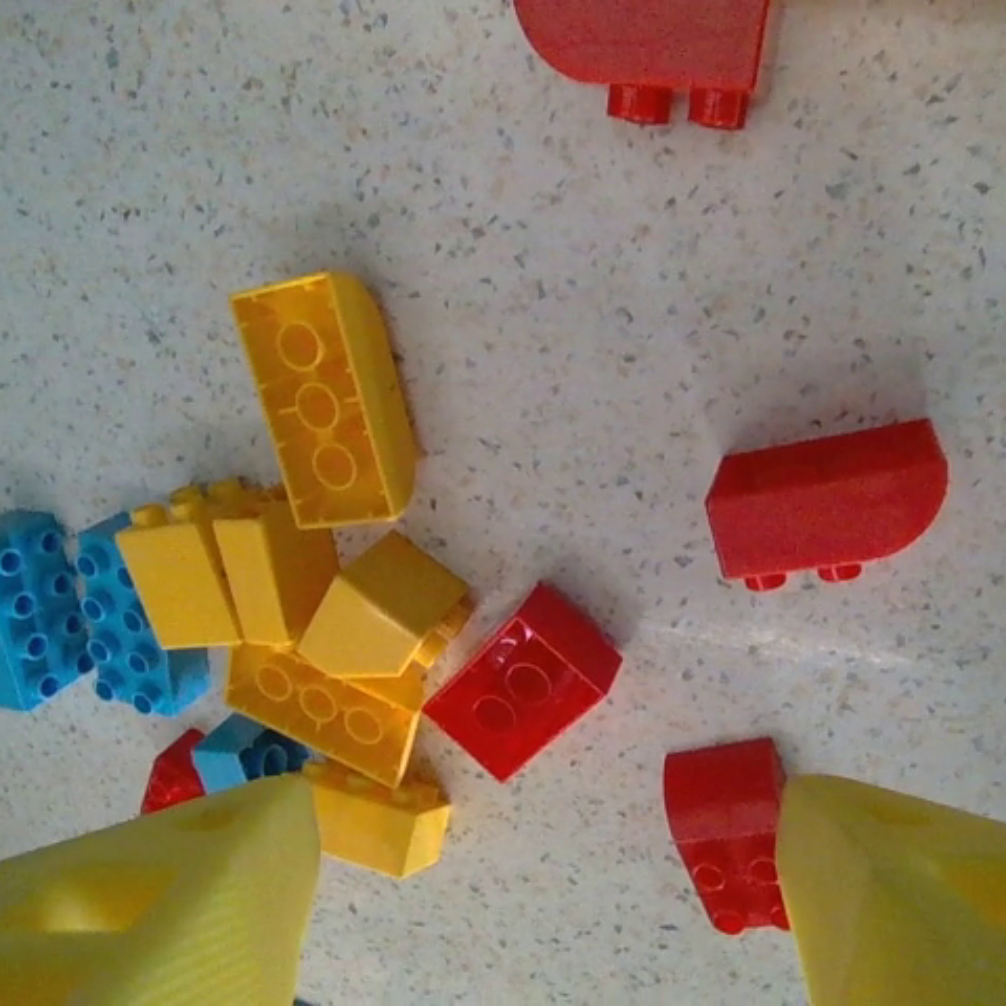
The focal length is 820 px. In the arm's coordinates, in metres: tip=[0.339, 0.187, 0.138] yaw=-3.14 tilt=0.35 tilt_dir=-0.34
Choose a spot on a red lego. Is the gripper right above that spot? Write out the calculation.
Red lego: pixel (525, 682)
Spot straight below the gripper: (705, 485)
Offset right in the image: about -0.042 m
Offset up in the image: about -0.053 m
Image right, in the arm's axes = (cos(yaw), sin(yaw)) = (cos(-3.14), sin(-3.14)) = (-1.000, -0.002)
Image up, in the arm's axes = (-sin(yaw), cos(yaw)) = (0.002, -1.000)
Move = offset right * image right + offset up * image up = -0.042 * (-1.000, -0.002) + (-0.053) * (0.002, -1.000) = (0.042, 0.053) m
Target = tip + move = (0.339, 0.187) + (0.042, 0.053) = (0.381, 0.240) m
Distance to move = sqrt(0.042^2 + 0.053^2) = 0.068 m
Lined up (within 0.02 m)? 0.068 >= 0.02, so no
